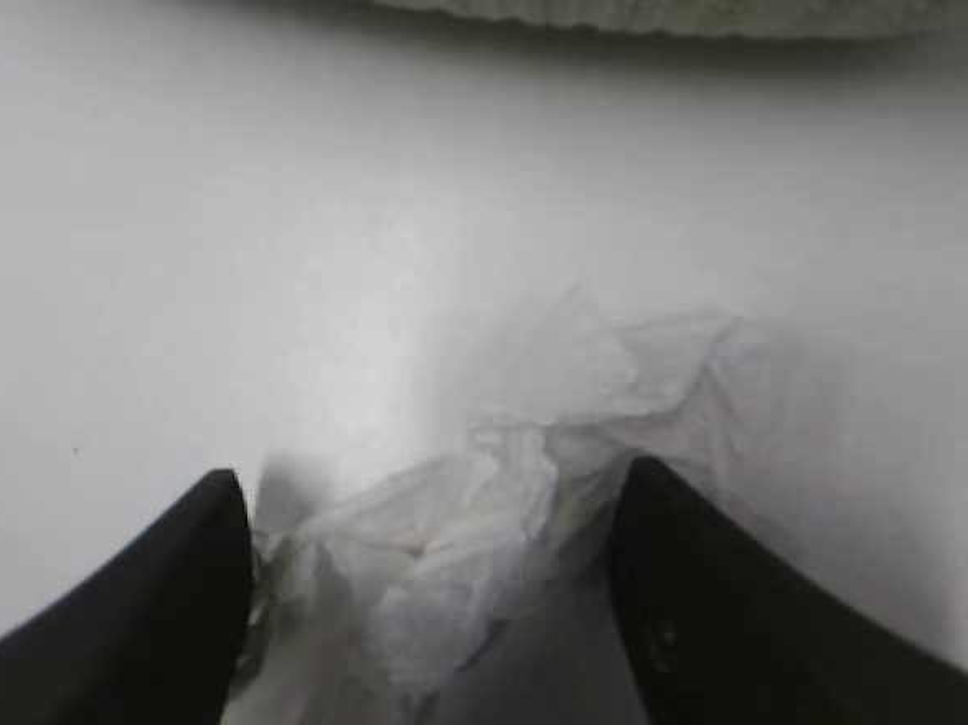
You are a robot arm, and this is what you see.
what sideways move puts the gripper in line with the wad near x=474, y=529?
Answer: Right 5 millimetres
how far is the wad near x=474, y=529 off the gripper line vertically in the hand cam
Answer: Up 6 millimetres
What's the distance to the wad near x=474, y=529 from the camera position?
Answer: 113 millimetres
